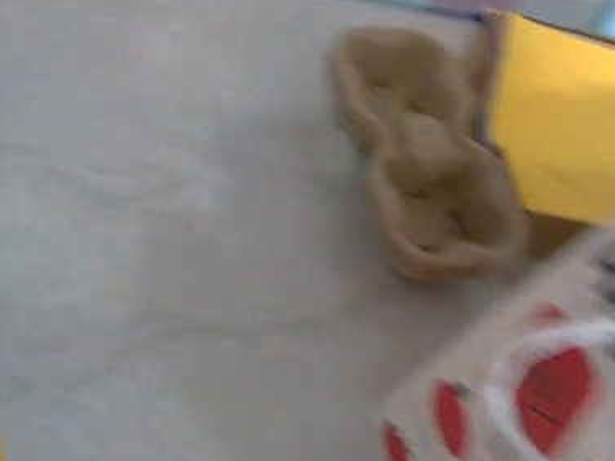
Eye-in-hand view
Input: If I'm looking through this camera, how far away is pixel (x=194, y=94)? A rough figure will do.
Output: 52 centimetres
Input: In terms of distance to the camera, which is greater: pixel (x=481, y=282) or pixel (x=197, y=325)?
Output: pixel (x=481, y=282)
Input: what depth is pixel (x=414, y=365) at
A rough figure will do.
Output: 44 centimetres
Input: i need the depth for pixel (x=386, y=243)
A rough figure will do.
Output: 43 centimetres
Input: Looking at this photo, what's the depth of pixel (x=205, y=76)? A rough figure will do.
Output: 53 centimetres
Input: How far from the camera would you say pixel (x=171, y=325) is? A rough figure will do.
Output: 42 centimetres
